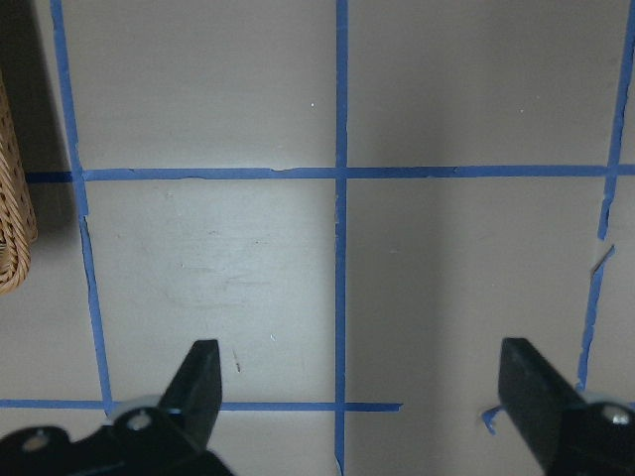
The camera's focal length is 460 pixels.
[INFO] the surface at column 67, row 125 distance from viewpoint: 16 inches
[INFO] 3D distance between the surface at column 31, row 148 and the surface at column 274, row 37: 10 inches
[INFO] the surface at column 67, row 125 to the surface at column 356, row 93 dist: 10 inches
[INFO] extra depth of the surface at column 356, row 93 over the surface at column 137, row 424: 12 inches
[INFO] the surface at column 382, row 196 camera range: 17 inches
